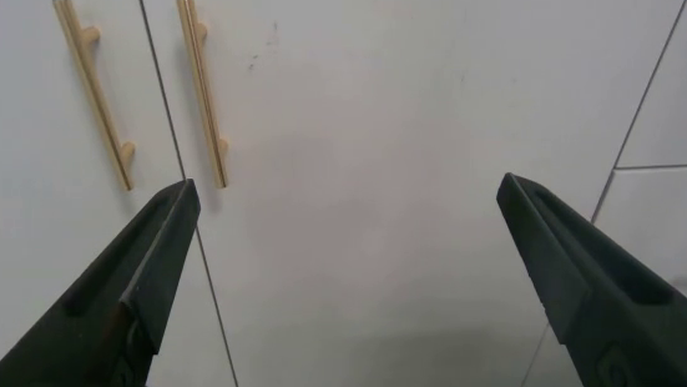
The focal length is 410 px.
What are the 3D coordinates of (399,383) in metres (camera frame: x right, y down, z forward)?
(0.071, 0.244, 0.510)

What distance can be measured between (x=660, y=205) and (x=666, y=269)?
0.318ft

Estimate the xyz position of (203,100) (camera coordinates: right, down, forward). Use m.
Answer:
(-0.097, -0.064, 0.275)

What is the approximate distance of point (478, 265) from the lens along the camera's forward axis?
0.401 meters

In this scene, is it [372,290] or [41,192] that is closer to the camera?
[41,192]

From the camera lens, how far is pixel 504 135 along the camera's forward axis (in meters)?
0.324

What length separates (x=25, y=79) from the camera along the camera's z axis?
26.7 cm

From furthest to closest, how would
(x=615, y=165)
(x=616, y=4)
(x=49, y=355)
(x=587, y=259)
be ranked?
1. (x=615, y=165)
2. (x=616, y=4)
3. (x=587, y=259)
4. (x=49, y=355)

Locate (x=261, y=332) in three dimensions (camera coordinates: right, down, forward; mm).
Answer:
(-92, 154, 434)

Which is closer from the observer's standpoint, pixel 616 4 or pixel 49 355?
pixel 49 355

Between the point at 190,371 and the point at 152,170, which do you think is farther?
the point at 190,371

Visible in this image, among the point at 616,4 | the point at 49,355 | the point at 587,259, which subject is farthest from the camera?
the point at 616,4

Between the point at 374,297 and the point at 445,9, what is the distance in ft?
0.894

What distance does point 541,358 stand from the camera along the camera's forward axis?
501mm

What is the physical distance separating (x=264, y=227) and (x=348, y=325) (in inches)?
6.29

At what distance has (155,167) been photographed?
313 mm

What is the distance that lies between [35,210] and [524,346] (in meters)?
0.531

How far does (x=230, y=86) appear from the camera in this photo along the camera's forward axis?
0.284m

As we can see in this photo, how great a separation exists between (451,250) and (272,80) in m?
0.227

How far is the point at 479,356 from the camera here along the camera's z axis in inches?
19.18

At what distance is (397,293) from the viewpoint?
41.5 cm

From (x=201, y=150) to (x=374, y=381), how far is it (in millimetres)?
366

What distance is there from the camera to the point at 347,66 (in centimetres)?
28.4
